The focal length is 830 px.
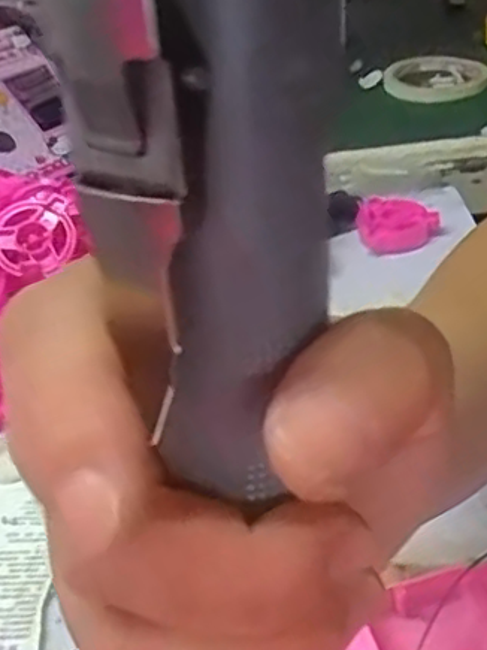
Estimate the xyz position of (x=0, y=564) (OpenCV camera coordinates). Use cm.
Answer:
(-10.5, 10.3, 38.0)

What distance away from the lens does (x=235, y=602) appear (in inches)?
5.31

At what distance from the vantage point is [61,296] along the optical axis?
0.131 m

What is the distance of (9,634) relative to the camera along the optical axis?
1.151 feet

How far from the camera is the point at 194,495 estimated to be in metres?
0.143

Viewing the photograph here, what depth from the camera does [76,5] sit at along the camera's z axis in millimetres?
803

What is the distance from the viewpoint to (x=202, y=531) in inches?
5.36

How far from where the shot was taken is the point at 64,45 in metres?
0.846

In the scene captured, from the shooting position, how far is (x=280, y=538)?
137 mm

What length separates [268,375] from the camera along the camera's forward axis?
134mm

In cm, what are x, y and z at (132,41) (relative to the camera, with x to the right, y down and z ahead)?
(-12.1, -31.3, 90.8)
